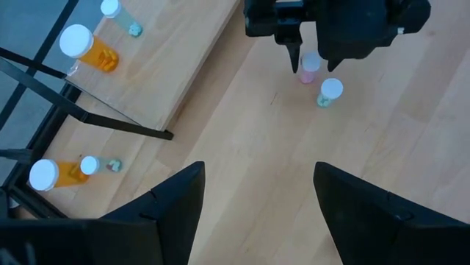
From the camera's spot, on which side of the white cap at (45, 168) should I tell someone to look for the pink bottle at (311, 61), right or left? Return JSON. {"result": "right"}
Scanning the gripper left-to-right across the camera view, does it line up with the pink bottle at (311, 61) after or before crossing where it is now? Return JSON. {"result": "after"}
